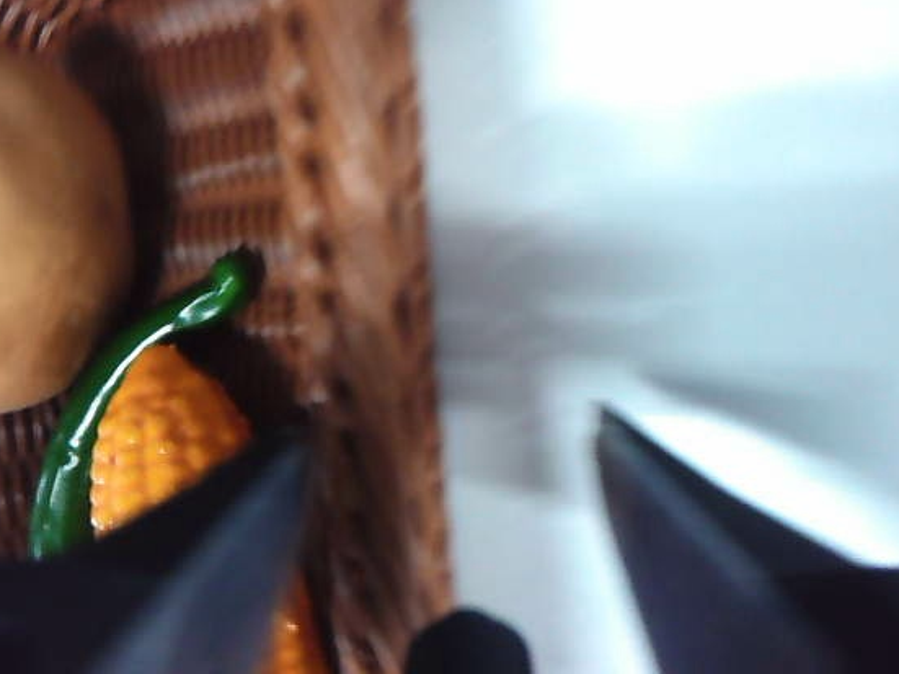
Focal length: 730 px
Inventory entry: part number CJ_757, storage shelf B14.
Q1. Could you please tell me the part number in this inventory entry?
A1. The part number is CJ_757.

Q2. If the end effector should aim straight at the basket at <338, 136>, what in-plane move is needed?
A2. 1.8 centimeters left, 5.3 centimeters up

Q3. nearest to the jaws — the potato at <12, 234> or the bumpy corn at <168, 447>?
A3. the bumpy corn

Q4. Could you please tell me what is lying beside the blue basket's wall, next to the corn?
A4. The basket is brown; a green pepper-like item.

Q5. Depth reading at the basket at <338, 136>?
A5. 10.8 centimeters

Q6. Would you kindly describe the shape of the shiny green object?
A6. Long, thin and curved.

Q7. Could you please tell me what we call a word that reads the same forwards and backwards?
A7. A palindrome.

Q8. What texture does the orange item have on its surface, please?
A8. Bumpy, with rows of kernel-like nubs.

